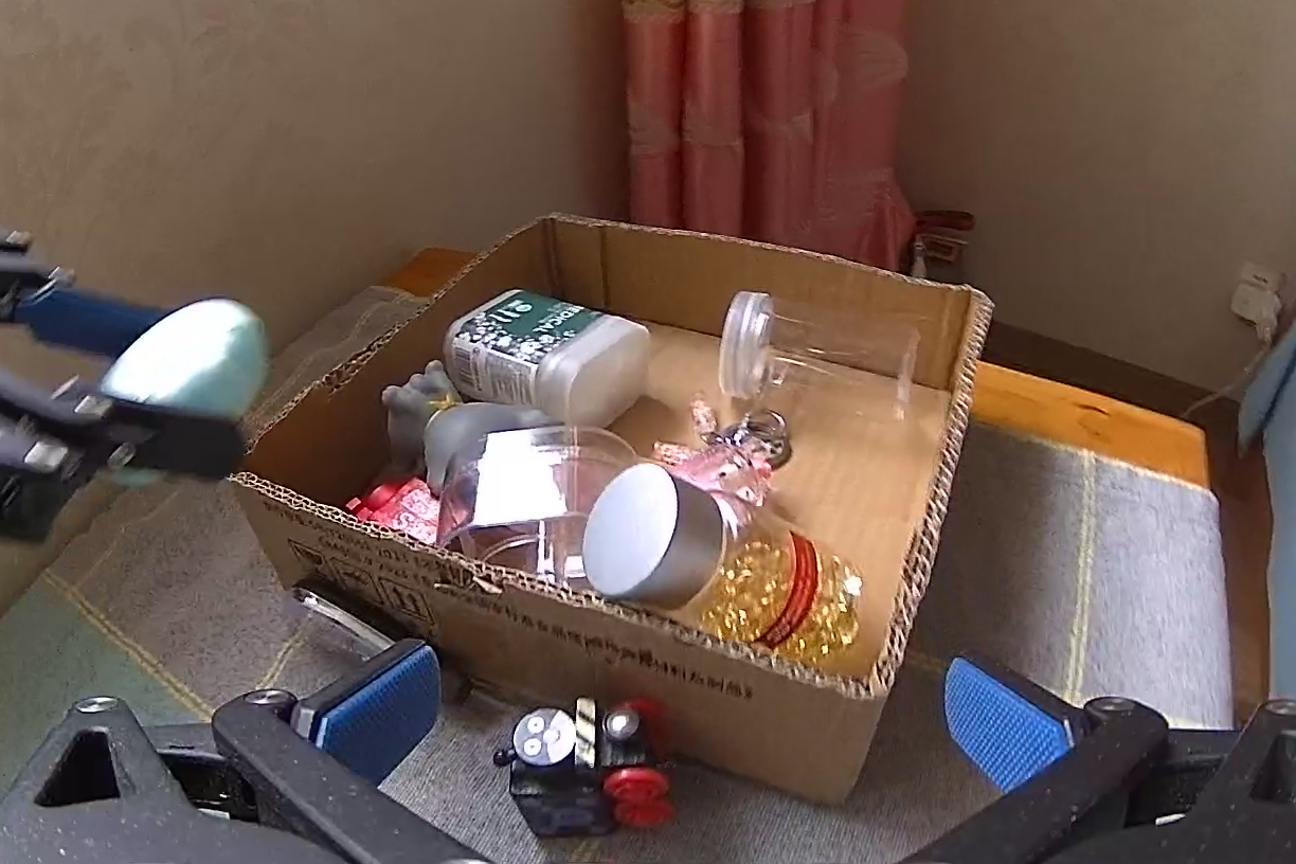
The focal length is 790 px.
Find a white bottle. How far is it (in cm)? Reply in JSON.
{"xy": [572, 362], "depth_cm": 34.2}
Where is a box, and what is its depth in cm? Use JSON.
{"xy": [866, 486], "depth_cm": 35.0}
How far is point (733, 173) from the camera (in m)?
0.728
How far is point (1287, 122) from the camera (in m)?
0.896
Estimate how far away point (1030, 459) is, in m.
0.384
